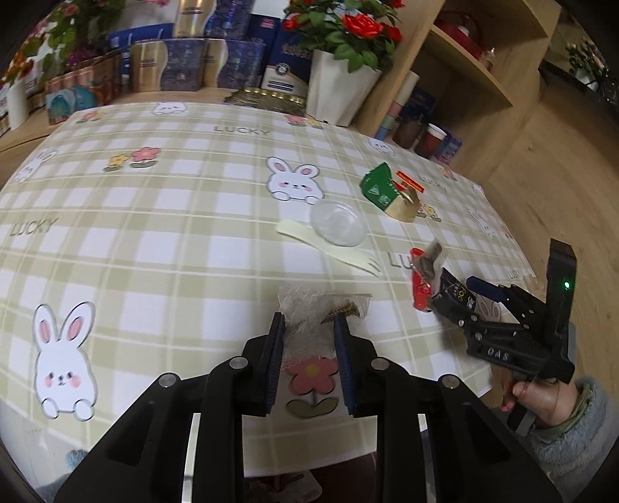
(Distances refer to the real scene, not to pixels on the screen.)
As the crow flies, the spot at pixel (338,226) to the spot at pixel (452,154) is seventy-five centimetres.
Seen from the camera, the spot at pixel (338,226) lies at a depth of twenty-six centimetres.
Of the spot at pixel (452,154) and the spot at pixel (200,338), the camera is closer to the spot at pixel (200,338).
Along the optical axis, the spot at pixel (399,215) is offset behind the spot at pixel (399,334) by eleven centimetres.
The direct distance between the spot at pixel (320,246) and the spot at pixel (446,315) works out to fifteen centimetres.
